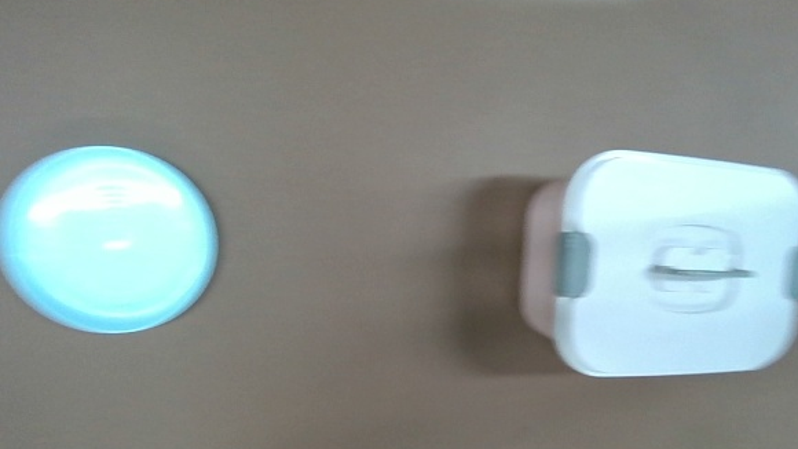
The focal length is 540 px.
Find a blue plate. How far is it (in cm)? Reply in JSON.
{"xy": [108, 238], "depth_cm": 53.8}
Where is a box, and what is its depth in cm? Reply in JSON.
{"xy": [680, 260], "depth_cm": 57.9}
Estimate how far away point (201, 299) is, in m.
0.576
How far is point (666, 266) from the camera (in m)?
0.573
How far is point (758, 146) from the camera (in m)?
0.785
